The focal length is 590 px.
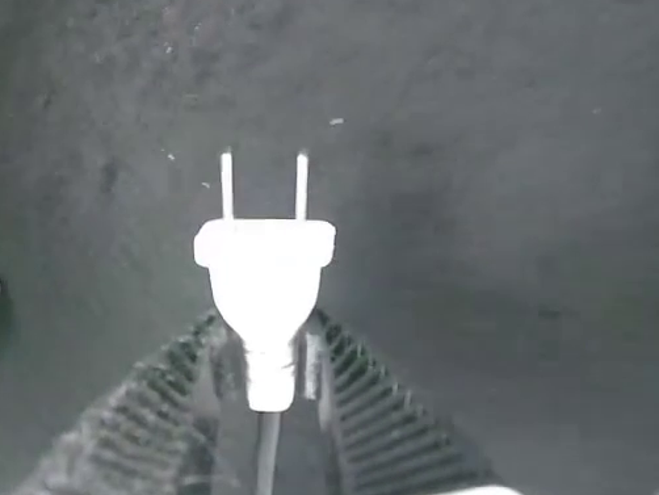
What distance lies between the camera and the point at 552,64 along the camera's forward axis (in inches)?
6.37

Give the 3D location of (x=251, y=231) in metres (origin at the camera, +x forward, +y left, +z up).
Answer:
(0.111, 0.015, 0.003)

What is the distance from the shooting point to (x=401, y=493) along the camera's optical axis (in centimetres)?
8.2

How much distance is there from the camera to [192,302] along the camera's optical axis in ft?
0.548

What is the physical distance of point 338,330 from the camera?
118 millimetres

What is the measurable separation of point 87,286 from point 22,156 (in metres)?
0.039

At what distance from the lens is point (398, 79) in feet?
0.525

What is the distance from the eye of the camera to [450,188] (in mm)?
166

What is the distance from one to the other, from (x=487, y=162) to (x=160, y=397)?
10.9 cm

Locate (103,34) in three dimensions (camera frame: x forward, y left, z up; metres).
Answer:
(0.154, 0.059, 0.056)

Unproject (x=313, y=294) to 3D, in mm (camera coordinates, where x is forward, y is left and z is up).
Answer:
(119, 3, -9)

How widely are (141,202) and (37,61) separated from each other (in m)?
0.045

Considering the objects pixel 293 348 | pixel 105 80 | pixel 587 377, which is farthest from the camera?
pixel 587 377

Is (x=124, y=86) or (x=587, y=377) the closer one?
(x=124, y=86)

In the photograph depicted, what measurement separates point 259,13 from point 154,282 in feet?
0.256

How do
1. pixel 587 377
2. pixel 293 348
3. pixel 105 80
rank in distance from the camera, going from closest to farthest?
pixel 293 348
pixel 105 80
pixel 587 377

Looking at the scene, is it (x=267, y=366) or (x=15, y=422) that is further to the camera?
(x=15, y=422)

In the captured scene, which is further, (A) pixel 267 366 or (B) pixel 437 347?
(B) pixel 437 347

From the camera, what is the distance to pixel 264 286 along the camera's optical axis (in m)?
0.113

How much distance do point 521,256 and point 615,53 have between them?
0.059 m

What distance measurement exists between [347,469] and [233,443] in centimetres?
9.6

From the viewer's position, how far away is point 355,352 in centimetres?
11.0

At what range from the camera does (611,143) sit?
0.545 ft
